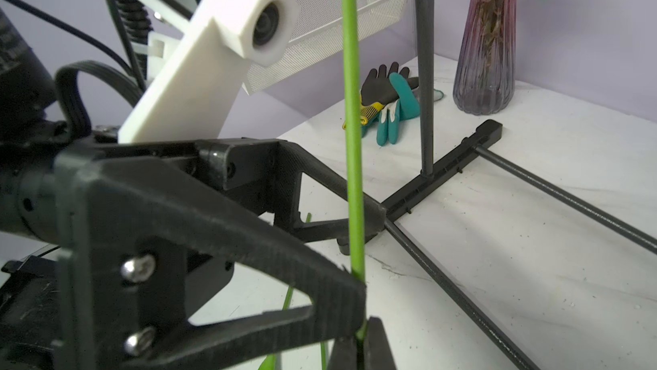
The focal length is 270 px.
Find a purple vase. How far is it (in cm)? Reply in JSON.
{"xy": [484, 82], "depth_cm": 45.8}
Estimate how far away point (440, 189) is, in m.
0.403
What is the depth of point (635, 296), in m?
0.264
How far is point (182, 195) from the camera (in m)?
0.073
